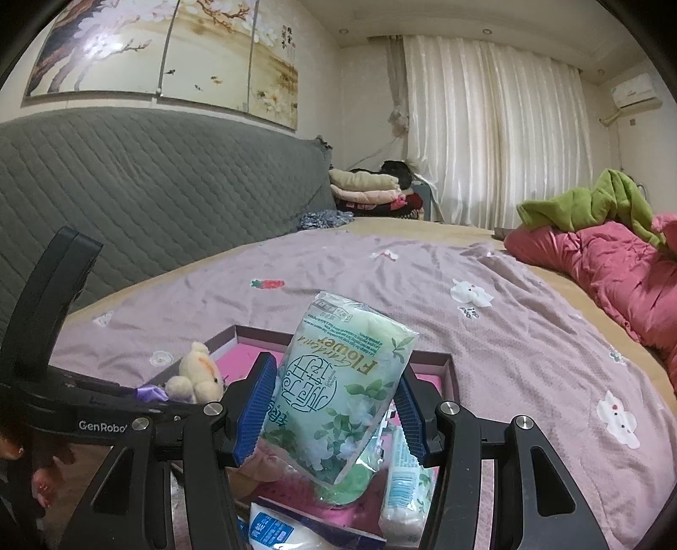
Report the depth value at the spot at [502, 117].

It's about 1.814 m away.

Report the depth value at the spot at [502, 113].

It's about 1.793 m away.

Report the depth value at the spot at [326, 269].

It's about 0.641 m away.

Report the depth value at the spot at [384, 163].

It's about 2.552 m away.

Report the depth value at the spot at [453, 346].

It's about 0.329 m away.

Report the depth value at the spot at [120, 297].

It's about 0.485 m away.

